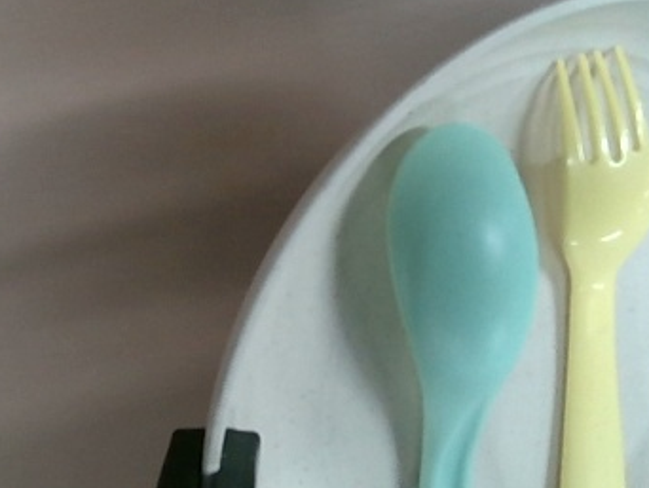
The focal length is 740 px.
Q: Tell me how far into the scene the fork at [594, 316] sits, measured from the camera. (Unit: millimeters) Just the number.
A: 195
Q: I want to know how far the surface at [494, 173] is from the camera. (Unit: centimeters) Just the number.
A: 15.8
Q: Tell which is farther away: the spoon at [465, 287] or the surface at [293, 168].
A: surface at [293, 168]
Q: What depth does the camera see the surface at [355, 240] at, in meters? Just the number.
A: 0.163
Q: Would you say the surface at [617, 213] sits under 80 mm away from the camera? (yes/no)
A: No.
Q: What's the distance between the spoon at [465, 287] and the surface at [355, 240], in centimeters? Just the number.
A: 2.6
